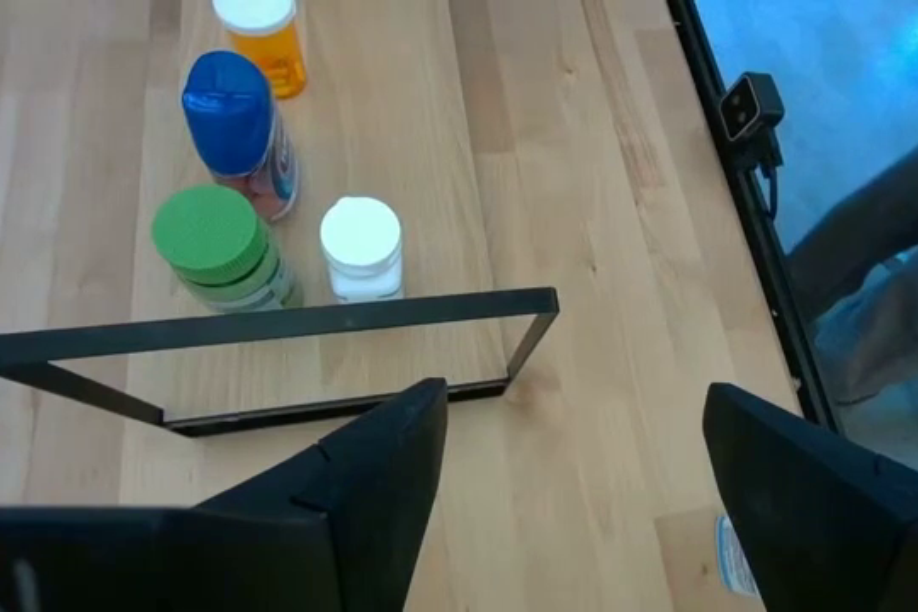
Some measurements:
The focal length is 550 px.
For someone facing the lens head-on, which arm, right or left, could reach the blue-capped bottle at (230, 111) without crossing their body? right
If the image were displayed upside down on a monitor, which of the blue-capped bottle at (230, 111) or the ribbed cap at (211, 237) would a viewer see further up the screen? the ribbed cap
